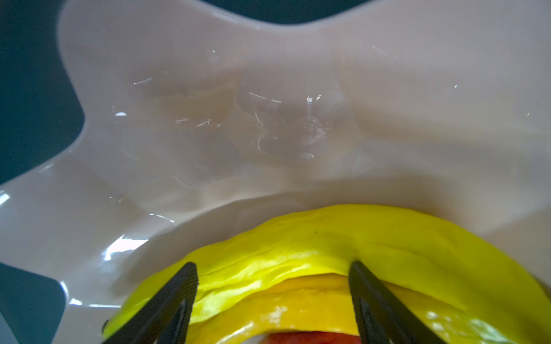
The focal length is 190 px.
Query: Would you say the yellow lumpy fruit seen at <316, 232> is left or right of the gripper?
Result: Right for the yellow lumpy fruit seen at <316, 232>.
